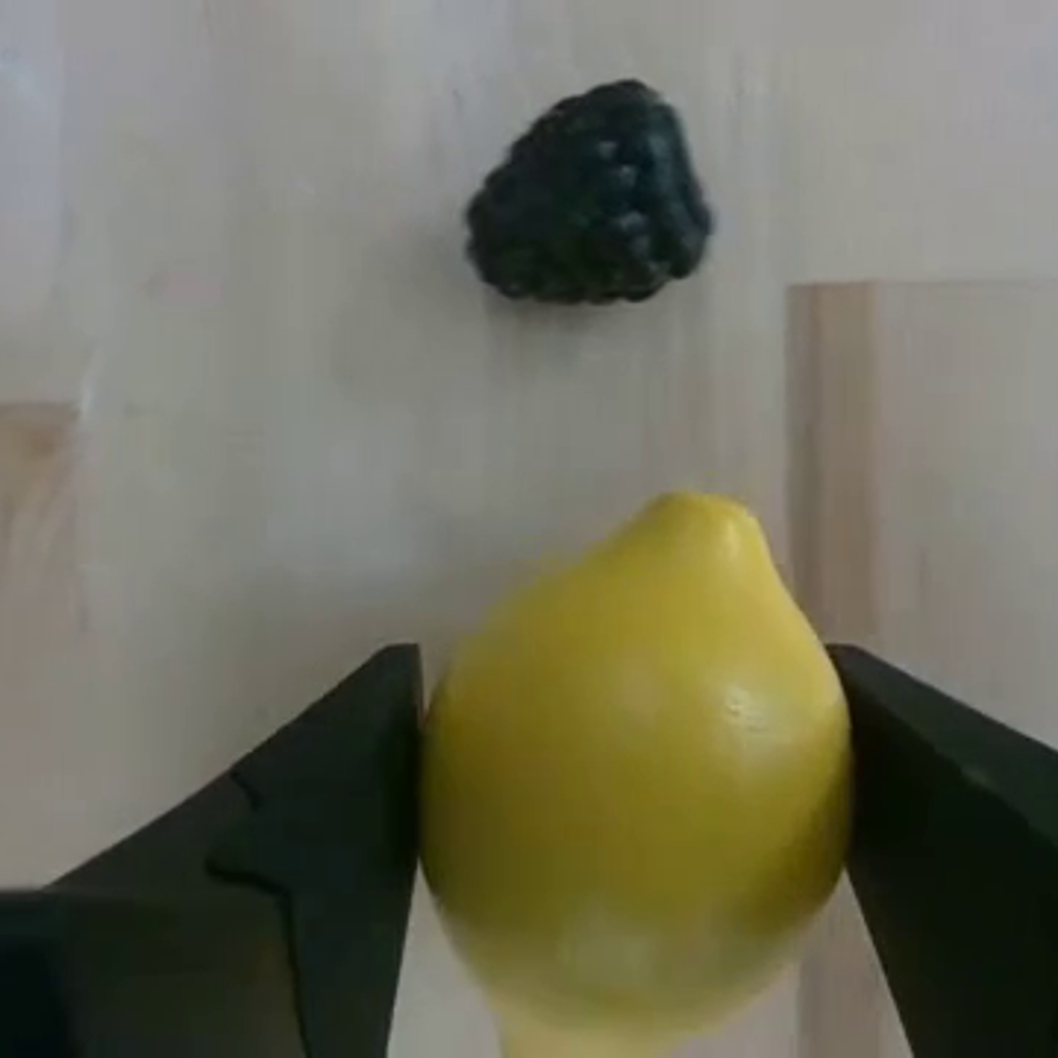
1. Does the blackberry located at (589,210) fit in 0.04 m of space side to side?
yes
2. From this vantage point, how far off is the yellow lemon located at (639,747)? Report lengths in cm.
8.2 cm
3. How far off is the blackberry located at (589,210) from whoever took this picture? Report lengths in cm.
10.3 cm
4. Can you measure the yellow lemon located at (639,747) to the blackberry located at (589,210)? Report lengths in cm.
5.7 cm
